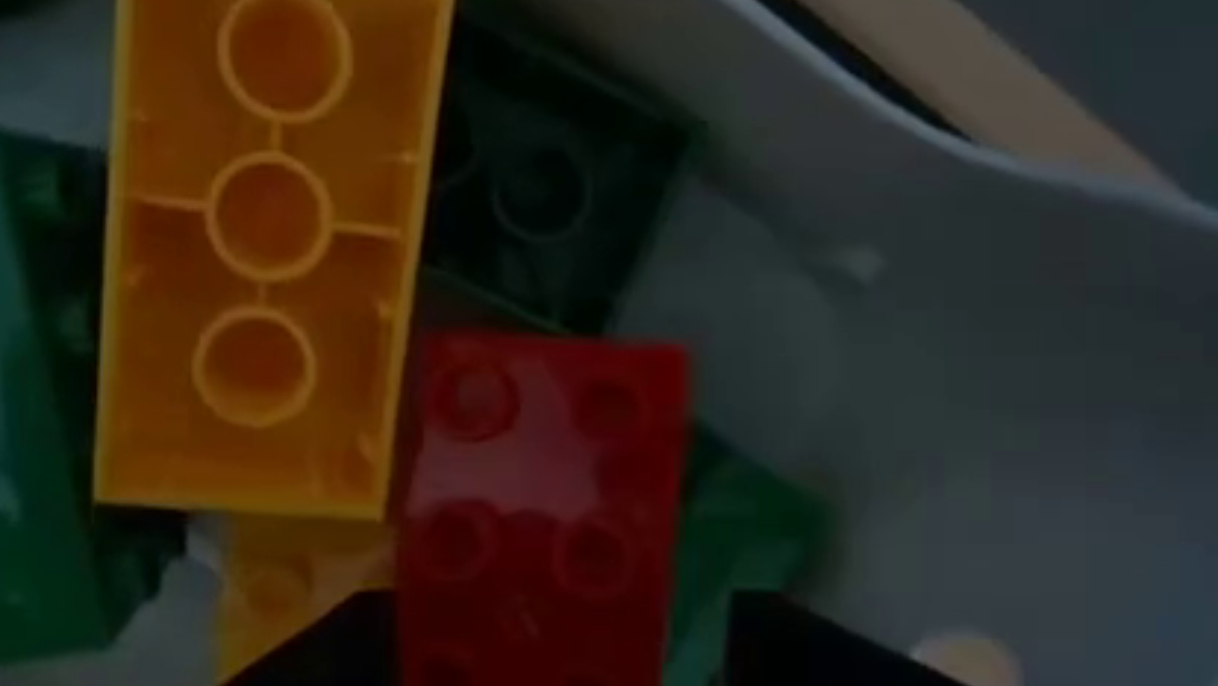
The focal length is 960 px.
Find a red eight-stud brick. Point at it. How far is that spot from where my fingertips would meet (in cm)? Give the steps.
Where the fingertips would meet: pixel (577, 631), depth ≈ 10.9 cm
Red eight-stud brick: pixel (531, 466), depth ≈ 10.8 cm
Ahead = object depth − fingertip depth = 10.8 − 10.9 = -0.1 cm
Right of the fingertips ≈ -0.5 cm
Down from the fingertips ≈ -1.9 cm
Distance = √(ahead² + right² + down²) = √((-0.1)² + (-0.5)² + (-1.9)²) = 2.0 cm
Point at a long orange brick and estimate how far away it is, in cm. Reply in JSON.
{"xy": [266, 201], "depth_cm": 9.8}
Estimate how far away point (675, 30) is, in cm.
9.9
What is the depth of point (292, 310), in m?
0.10
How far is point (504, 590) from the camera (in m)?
0.11
